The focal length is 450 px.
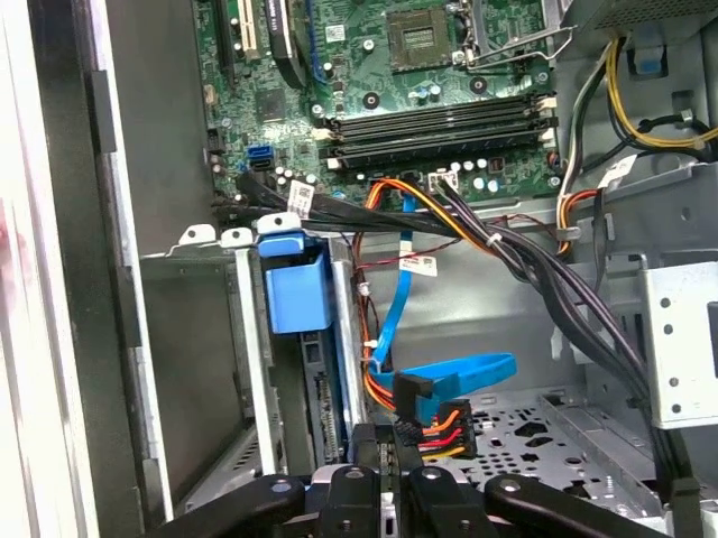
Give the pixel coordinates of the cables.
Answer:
[450, 418]

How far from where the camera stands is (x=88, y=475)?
168 mm

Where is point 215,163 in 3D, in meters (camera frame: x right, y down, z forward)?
(-0.098, -0.078, 0.311)

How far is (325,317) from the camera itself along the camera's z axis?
179 mm

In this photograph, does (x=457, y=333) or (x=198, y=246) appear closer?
(x=198, y=246)

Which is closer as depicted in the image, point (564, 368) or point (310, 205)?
point (310, 205)

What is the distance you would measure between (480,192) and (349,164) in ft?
0.30

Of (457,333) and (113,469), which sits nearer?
(113,469)

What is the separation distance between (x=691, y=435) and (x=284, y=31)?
286 mm

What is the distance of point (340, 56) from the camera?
31.3 centimetres

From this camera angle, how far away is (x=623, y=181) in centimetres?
22.9

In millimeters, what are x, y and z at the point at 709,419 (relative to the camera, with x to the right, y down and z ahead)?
(131, 54, 163)

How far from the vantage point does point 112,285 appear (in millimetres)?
168

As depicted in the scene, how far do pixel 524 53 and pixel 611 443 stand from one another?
247mm

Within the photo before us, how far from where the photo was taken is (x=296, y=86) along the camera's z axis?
28.8cm

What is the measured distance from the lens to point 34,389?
355 millimetres

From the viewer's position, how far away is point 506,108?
0.30 meters

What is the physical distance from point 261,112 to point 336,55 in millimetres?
66
